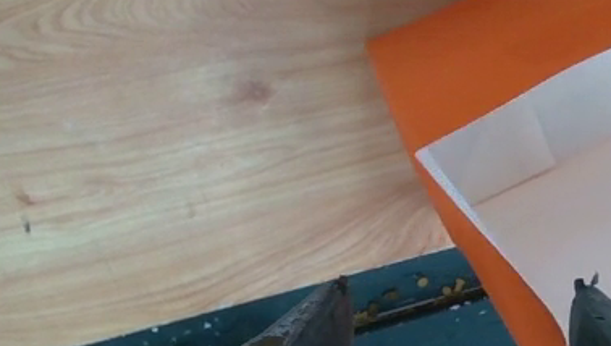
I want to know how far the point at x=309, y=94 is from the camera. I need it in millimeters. 393 millimeters.
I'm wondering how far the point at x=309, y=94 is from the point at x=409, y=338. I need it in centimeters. 16.0 centimeters.
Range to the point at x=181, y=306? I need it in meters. 0.420 meters.
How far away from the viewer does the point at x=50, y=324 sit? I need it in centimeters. 42.1 centimeters.
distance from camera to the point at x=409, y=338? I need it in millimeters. 425 millimeters.
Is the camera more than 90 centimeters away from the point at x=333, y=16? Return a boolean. False
